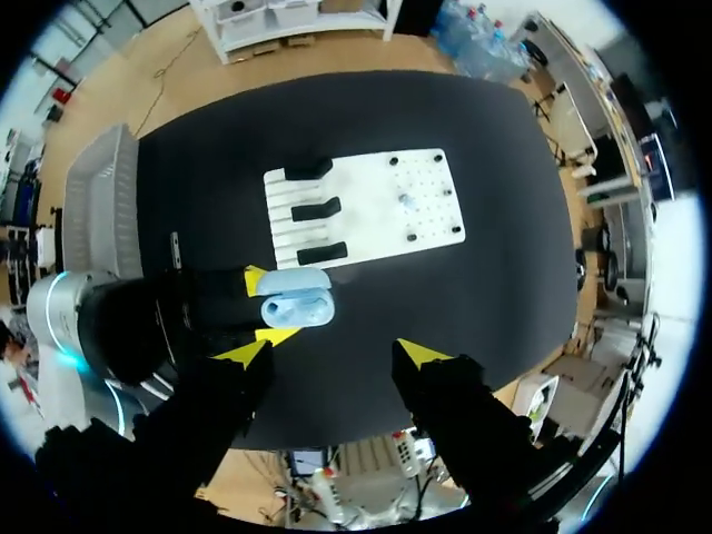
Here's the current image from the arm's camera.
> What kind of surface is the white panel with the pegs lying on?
A black tabletop
> Determine whether the spot at <290, 278> is positioned farther from the camera than the spot at <213, 126>.
Nope.
> Which lies at the greater depth: the spot at <356, 67> or the spot at <486, 327>?
The spot at <356, 67>.
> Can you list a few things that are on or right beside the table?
White pegged board, light blue case-like object, robot arm, pale plastic bin
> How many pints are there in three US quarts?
Six pints
> Depth reading at the spot at <496, 238>?
0.355 metres.
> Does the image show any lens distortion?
Yes, the wide fisheye view makes straight edges look curved and leaves the corners dark.
> Say the depth of the point @ <295, 303>.
0.149 metres.
